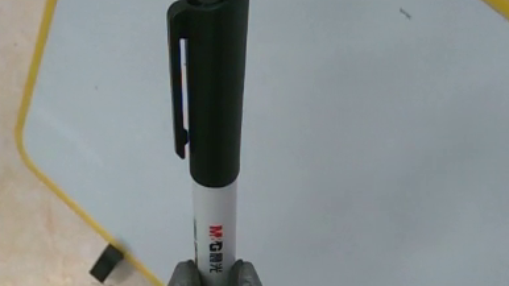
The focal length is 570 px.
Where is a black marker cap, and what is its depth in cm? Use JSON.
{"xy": [206, 16], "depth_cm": 9.7}
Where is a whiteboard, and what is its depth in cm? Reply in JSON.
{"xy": [485, 233], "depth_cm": 25.6}
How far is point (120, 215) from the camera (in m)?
0.396
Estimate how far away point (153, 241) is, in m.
0.391
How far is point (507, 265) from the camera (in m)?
0.256
